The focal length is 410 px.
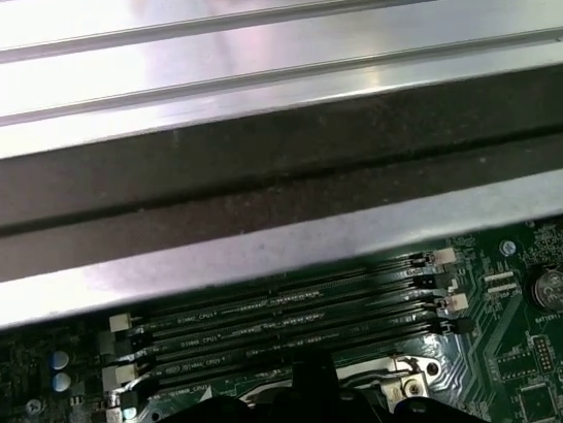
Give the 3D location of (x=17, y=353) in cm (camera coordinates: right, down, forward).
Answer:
(-11.8, 6.3, 18.3)

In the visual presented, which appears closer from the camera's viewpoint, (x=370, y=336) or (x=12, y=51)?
(x=370, y=336)

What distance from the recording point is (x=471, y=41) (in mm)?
240

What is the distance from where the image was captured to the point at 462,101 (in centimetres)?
4.8

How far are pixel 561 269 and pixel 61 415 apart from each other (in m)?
0.239

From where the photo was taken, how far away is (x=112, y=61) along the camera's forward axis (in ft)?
0.759

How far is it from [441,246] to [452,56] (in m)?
0.120

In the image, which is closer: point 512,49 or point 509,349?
point 509,349

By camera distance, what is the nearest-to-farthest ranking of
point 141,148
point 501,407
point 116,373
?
point 141,148, point 116,373, point 501,407

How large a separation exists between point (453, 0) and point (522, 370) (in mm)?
213

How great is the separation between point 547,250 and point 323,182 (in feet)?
0.657

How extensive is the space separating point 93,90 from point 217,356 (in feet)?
0.524

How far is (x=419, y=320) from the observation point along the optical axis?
18.8 centimetres

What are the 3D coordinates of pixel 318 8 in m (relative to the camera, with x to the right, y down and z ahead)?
(0.022, -0.122, 0.242)

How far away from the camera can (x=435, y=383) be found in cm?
18.6

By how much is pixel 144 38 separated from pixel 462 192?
0.233 meters

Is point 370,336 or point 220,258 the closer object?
point 220,258

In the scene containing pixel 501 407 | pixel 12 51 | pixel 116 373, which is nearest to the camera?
pixel 116 373

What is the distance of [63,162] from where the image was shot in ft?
0.148

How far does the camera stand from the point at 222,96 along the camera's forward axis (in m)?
0.230

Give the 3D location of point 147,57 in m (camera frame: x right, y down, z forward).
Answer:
(-0.076, -0.088, 0.232)

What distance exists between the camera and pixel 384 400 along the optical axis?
0.179 metres

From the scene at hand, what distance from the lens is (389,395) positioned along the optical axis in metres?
0.181
